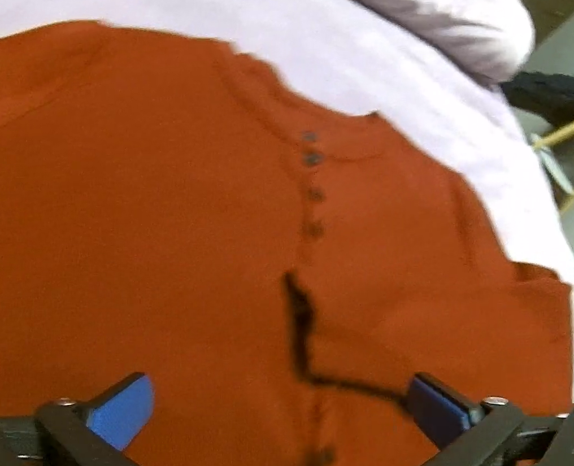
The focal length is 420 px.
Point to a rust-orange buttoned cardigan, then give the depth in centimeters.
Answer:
(109, 252), 19.1 centimeters

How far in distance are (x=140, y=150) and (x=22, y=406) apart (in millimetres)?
159

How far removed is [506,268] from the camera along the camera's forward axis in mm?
397

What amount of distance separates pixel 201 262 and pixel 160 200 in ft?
0.14

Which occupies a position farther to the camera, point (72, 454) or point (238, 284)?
point (238, 284)

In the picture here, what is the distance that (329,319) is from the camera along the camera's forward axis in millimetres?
240

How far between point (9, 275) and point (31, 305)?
0.02 metres

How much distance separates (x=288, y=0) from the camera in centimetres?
50.4

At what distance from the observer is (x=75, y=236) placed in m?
0.18

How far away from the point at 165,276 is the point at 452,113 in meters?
0.52

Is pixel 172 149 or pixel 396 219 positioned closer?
pixel 172 149

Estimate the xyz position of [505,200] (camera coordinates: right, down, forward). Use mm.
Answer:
(291, -49, 508)

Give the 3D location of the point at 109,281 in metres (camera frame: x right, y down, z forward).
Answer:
(-0.082, 0.021, 0.183)

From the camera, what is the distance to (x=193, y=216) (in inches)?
9.11

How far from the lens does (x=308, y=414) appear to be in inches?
7.80

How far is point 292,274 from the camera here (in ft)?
0.81

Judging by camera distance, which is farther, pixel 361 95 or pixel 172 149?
pixel 361 95

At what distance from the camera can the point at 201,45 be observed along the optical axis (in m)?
0.32
